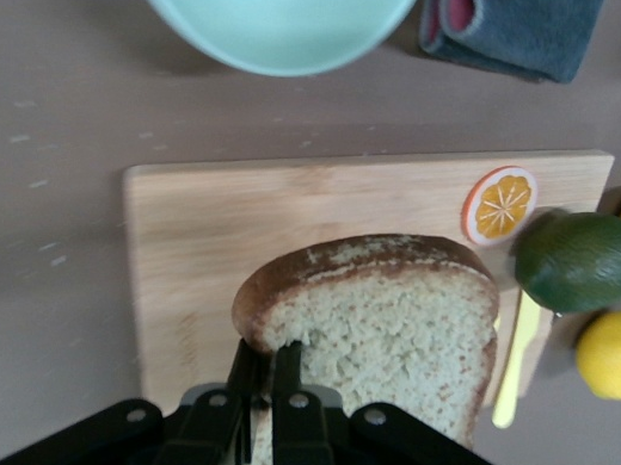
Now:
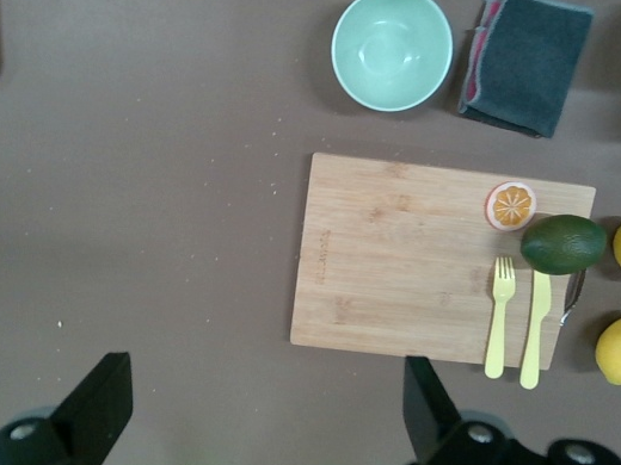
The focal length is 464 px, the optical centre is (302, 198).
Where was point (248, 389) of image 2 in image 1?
out of view
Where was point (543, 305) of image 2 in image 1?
[529, 328]
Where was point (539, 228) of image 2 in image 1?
[551, 246]
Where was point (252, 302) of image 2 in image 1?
hidden
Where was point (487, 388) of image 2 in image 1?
hidden
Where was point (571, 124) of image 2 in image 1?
[589, 53]
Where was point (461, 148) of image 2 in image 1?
[421, 116]
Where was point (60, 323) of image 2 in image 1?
out of view
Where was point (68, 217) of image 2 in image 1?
out of view
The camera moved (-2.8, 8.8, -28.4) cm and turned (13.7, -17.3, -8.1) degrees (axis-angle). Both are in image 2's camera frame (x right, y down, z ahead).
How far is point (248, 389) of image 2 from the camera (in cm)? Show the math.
Match in image 1: out of view, so can't triangulate
Depth by eye ~ 60.1 cm
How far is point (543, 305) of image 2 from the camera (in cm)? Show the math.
Match in image 1: (529, 328)
Lens distortion: small
With the camera's turn undone = (529, 328) rotated by (-13.7, 17.3, 8.1) degrees = (750, 569)
Parallax in y = 569 - 305 = 264 px
Pixels from centre = 569 - 198 = 371 px
Depth = (focal length * move down - pixels from centre * move ahead) / parallax = (464 * 8.8 - 371 * (-28.4)) / 264 = (4083.2 - (-10536.4)) / 264 = 14619.6 / 264 = 55.4 cm
